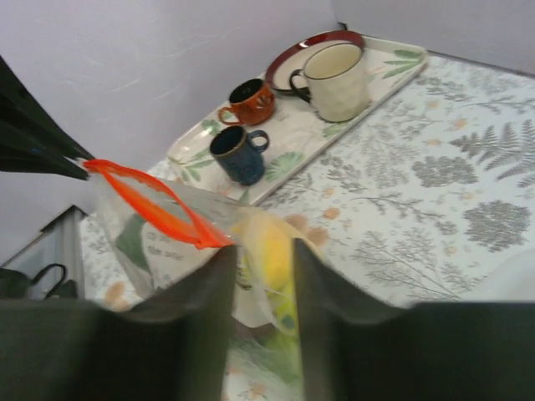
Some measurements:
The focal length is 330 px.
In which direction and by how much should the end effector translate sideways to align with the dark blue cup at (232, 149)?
5.4 cm to the left
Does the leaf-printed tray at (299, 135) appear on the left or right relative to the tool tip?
right
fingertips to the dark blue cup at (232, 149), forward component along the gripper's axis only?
31.0 cm
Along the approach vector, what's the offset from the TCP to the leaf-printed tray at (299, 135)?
35.9 cm
